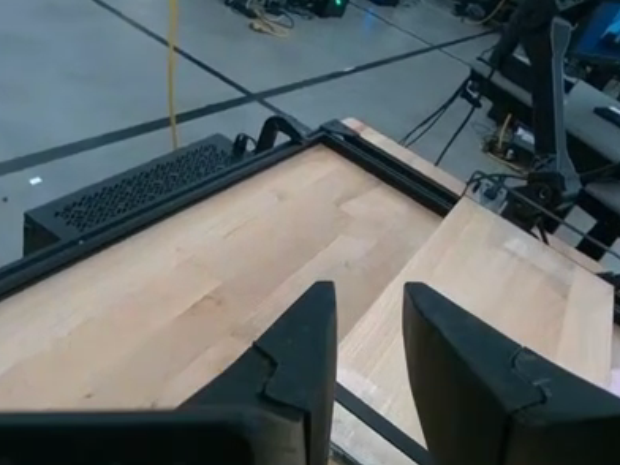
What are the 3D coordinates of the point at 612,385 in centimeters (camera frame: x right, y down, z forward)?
(34.2, 17.2, 56.5)

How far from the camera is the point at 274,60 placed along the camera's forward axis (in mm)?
3739

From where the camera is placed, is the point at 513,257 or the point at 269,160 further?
the point at 269,160

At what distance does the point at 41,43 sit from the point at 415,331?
10.347 feet

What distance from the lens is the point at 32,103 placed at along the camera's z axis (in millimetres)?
2274

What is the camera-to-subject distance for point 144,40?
3.207 m

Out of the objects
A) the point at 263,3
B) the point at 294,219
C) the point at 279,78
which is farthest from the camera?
the point at 263,3

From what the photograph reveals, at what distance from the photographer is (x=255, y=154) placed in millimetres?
873

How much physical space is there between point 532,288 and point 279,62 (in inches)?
139.00

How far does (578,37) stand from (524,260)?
83.1 centimetres

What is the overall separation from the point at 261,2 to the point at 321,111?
6.070ft

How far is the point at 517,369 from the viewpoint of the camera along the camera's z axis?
0.223 ft

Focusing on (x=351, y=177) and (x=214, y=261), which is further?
(x=351, y=177)

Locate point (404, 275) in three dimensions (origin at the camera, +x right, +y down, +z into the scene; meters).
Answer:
(0.082, 0.037, 0.441)

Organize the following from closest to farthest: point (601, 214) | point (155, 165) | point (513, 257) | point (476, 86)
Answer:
point (513, 257) < point (601, 214) < point (155, 165) < point (476, 86)

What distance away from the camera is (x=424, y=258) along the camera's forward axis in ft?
1.553

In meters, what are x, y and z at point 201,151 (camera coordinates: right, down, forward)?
(-0.272, -0.206, 1.299)

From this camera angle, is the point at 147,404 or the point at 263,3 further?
the point at 263,3

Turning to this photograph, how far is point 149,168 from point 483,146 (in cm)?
284.5

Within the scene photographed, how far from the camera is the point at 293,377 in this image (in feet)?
0.219

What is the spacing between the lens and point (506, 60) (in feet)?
4.186

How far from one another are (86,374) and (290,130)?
543 mm

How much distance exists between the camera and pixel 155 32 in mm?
3314
